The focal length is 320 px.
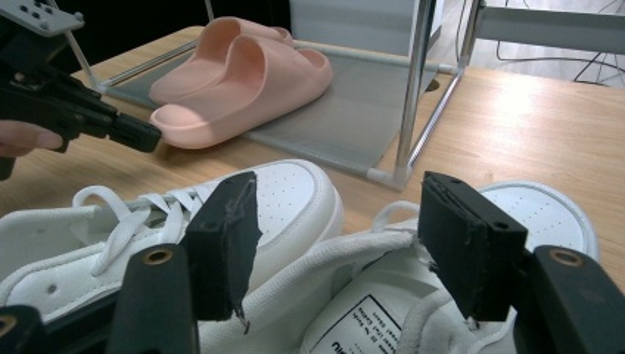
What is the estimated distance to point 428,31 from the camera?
0.20m

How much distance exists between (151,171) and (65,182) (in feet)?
0.29

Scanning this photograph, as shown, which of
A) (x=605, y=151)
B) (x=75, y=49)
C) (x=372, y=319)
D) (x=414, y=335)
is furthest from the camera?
(x=75, y=49)

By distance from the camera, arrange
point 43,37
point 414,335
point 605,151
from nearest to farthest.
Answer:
point 414,335, point 43,37, point 605,151

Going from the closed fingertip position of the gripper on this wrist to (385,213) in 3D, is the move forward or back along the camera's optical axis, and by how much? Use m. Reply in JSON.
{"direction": "forward", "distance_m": 0.029}

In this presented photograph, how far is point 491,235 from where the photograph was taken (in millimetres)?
68

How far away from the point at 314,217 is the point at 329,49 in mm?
407

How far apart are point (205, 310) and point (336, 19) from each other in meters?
1.91

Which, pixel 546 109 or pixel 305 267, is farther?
pixel 546 109

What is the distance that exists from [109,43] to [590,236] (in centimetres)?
137.2

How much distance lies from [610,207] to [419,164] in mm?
155

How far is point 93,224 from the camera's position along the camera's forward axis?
0.17 metres

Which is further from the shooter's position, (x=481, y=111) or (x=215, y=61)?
(x=215, y=61)

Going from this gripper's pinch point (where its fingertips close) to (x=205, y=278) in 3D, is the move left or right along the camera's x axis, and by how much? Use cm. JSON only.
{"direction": "left", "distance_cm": 3.2}

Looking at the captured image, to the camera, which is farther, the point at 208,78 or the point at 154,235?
the point at 208,78

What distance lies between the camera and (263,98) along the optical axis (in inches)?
14.33

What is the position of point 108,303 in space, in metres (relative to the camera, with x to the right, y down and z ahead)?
(-0.040, 0.025, 0.063)

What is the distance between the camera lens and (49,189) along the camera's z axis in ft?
1.07

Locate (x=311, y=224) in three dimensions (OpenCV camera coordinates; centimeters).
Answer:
(0.0, 3.2, 21.1)

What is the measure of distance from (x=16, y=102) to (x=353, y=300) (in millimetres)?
276

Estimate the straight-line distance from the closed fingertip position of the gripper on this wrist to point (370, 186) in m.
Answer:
0.19

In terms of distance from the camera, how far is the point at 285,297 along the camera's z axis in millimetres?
132

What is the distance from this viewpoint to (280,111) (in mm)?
388

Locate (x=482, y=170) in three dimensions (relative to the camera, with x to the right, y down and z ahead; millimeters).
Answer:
(164, -6, 306)

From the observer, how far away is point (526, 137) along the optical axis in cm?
33.7

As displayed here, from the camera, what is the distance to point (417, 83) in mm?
224

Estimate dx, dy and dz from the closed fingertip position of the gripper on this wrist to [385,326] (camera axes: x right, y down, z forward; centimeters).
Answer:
(2.4, 6.1, 3.1)
